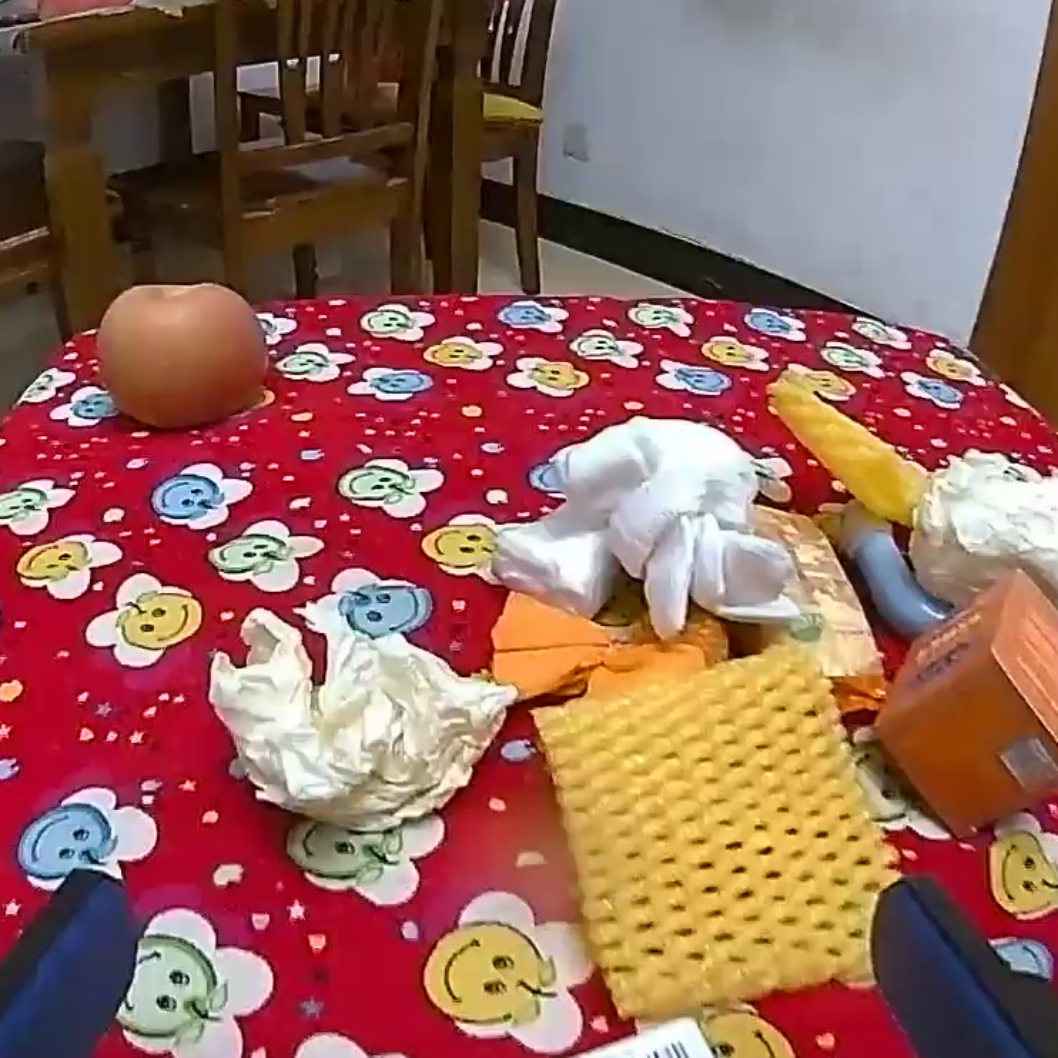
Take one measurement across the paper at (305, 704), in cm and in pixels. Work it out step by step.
Real size: about 6.8 cm
Opposite edges: (213, 660), (465, 780)
Size in pixels = sqrt((465 - 213)^2 + (780 - 660)^2) = 279 px
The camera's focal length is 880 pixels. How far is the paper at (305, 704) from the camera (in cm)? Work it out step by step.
Depth = focal length * real size / size in pixels = 880 * 6.8 / 279 = 21.4 cm
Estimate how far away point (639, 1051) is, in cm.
15.2
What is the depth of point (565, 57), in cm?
190.0
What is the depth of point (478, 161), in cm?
142.1
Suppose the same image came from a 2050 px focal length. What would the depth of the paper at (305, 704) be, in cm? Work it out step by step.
Depth = focal length * real size / size in pixels = 2050 * 6.8 / 279 = 50.0 cm
